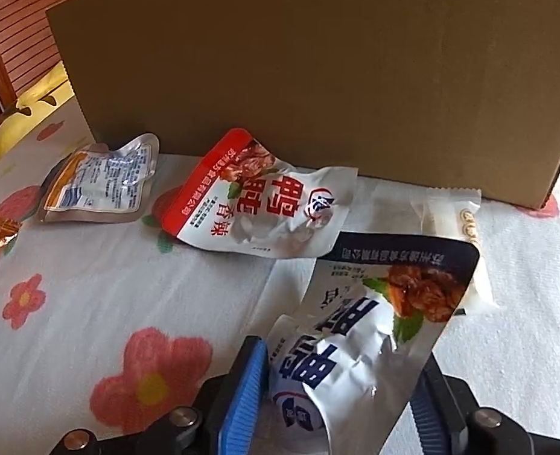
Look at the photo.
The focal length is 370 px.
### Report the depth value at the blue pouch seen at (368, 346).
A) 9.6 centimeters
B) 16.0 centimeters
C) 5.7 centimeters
A

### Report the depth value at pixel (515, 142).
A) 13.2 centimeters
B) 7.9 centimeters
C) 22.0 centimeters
A

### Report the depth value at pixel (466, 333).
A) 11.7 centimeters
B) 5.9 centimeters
A

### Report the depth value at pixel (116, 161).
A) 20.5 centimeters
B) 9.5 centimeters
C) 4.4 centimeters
A

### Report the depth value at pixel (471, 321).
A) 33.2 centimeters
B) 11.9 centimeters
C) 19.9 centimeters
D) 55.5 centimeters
B

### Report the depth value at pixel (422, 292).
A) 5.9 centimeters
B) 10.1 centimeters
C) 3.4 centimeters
B

